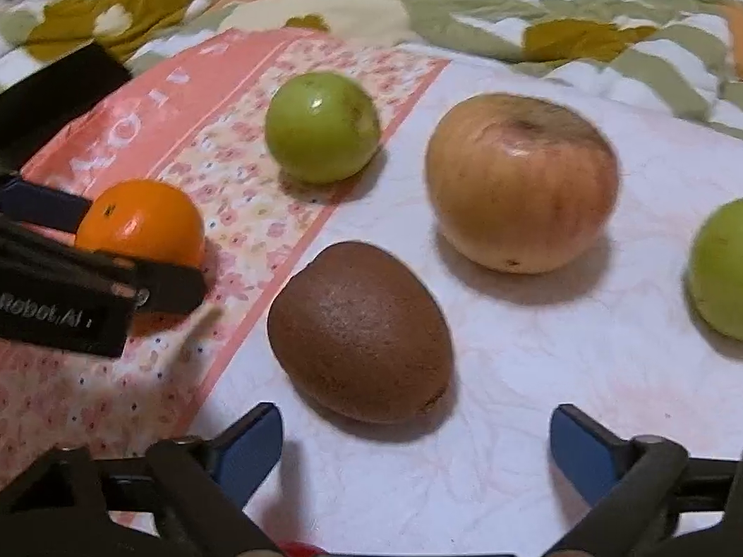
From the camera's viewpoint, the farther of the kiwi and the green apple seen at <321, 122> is the green apple.
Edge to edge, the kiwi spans 6.0 cm.
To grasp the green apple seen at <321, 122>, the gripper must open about 5.1 cm.
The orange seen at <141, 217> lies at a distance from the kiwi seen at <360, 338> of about 10.1 cm.
